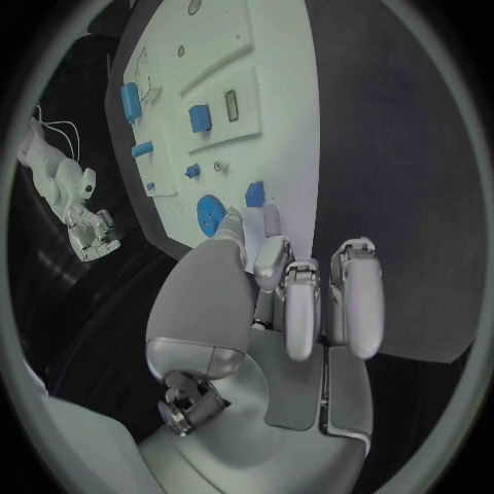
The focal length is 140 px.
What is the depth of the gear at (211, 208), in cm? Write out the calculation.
True size ≈ 4.7 cm
Opposite edges: (200, 227), (217, 199)
Size in pixels = √((217 - 200)² + (227 - 199)²) = 33 px
Depth = focal length · true size / size in pixels = 140 · 4.7 / 33 = 19.9 cm
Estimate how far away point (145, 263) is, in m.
0.786
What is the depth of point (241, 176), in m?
0.158
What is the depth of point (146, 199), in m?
0.325
